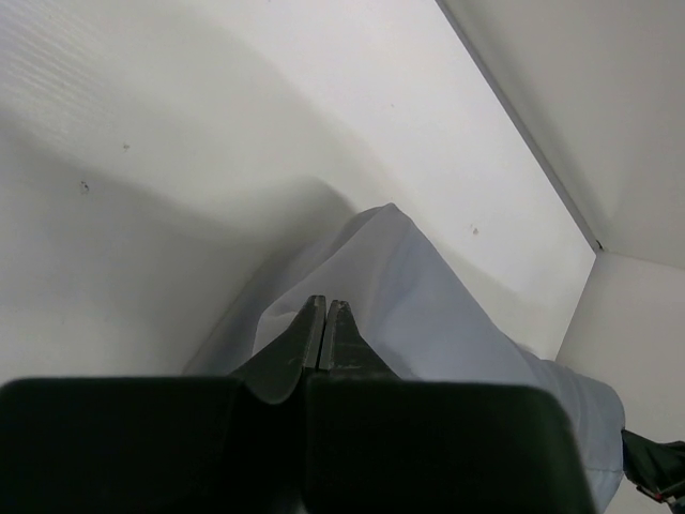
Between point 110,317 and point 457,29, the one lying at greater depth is point 457,29.
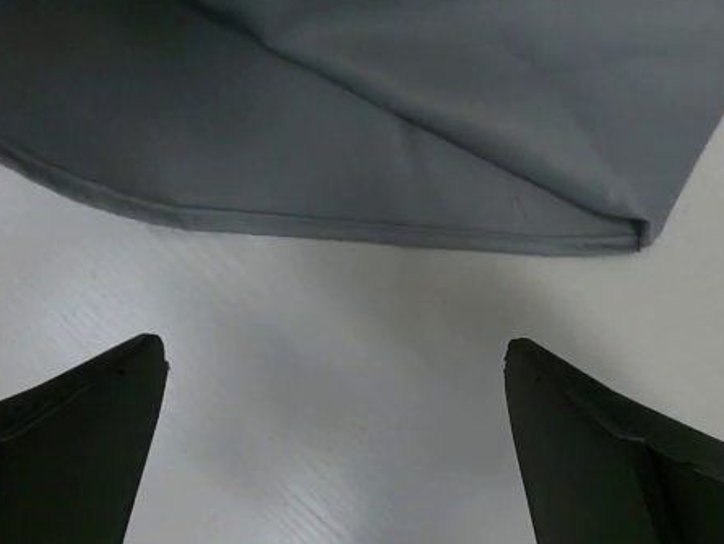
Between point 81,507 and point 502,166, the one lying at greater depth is point 502,166.
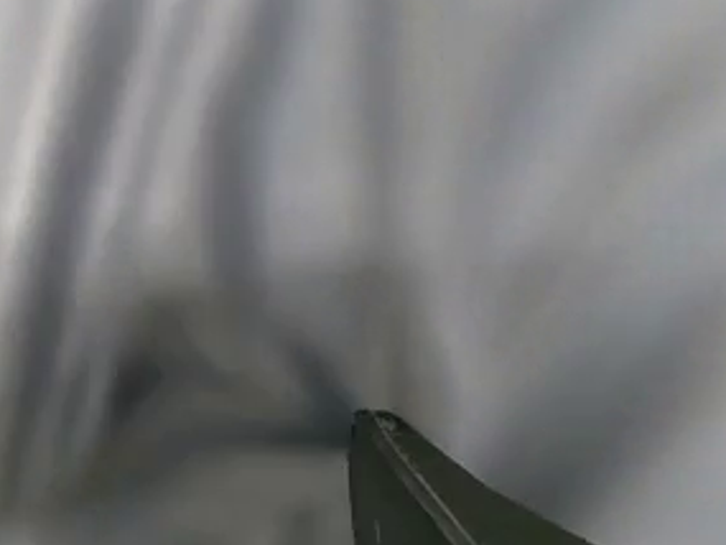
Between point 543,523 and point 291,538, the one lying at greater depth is point 291,538.
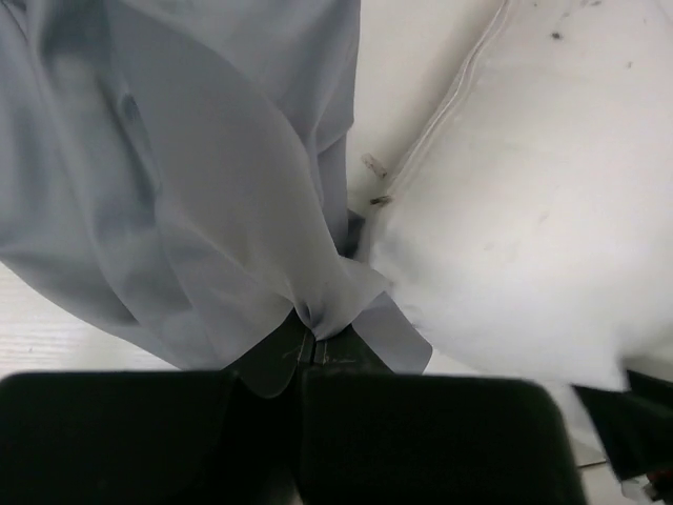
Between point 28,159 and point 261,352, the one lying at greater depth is point 28,159.
